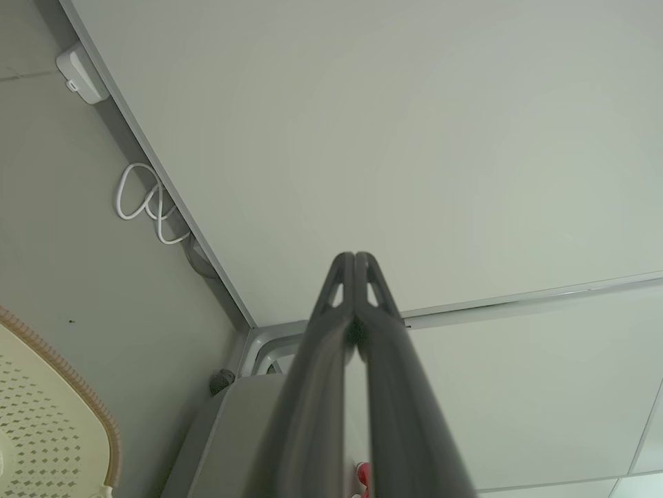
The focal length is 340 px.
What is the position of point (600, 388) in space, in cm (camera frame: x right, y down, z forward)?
(84.1, 44.0, 97.5)

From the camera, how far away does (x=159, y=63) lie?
61.6cm

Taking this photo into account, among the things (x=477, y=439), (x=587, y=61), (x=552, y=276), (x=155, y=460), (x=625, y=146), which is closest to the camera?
(x=587, y=61)

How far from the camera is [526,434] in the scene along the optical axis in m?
1.145

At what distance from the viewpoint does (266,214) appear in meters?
0.772

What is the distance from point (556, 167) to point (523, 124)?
0.394 ft

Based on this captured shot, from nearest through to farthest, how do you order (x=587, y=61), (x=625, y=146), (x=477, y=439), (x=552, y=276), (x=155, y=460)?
(x=587, y=61)
(x=625, y=146)
(x=155, y=460)
(x=552, y=276)
(x=477, y=439)

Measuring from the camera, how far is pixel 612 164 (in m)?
0.617

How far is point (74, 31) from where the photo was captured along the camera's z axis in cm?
66.1

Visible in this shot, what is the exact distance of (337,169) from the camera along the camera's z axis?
69.3 centimetres

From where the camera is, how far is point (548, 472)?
1.279 m

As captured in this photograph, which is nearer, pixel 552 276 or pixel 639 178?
pixel 639 178

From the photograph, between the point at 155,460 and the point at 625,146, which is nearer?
the point at 625,146

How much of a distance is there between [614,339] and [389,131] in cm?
85.7

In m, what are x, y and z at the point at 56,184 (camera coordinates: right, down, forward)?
(-0.457, -0.108, 0.590)

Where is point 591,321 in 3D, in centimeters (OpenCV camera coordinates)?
(69.4, 19.7, 83.6)

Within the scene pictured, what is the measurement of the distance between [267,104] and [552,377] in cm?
108.4

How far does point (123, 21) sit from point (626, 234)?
1.093 meters

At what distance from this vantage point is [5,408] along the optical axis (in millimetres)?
411

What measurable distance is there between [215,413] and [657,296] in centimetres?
109.4

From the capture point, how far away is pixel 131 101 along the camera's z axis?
25.99 inches

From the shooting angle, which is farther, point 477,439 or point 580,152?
point 477,439
